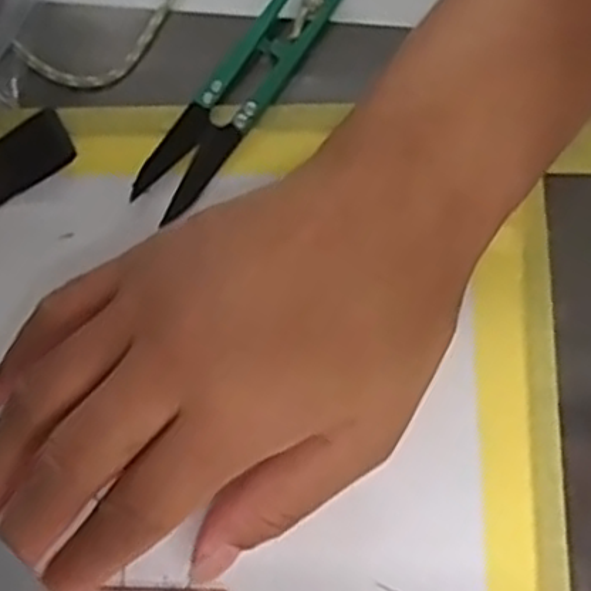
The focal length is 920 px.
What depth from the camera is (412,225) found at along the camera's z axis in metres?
0.249

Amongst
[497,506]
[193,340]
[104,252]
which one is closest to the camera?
[193,340]

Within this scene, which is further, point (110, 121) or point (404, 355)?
point (110, 121)

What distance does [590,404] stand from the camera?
280 millimetres

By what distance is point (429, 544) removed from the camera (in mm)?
270

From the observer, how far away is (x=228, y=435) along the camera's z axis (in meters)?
0.234

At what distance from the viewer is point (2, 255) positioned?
0.303 meters

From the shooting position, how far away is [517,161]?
0.833ft

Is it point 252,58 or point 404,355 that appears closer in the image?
point 404,355

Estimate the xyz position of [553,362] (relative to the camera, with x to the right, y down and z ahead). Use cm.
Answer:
(7.9, 2.0, 28.1)

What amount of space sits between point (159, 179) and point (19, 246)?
51 millimetres

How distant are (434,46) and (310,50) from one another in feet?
0.211

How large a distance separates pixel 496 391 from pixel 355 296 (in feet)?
0.207

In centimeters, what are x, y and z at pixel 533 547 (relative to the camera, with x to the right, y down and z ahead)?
(6.8, 7.2, 26.8)

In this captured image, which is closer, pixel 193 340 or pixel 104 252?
pixel 193 340

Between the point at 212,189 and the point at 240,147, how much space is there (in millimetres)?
17

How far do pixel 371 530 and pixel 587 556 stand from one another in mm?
63

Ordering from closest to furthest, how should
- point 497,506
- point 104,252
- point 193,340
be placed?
point 193,340, point 497,506, point 104,252

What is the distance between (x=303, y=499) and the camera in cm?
25.5

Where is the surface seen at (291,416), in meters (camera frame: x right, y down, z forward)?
(-0.001, 0.031, 0.238)

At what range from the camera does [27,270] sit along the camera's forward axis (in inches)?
11.84

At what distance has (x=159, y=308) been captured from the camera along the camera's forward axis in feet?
0.806
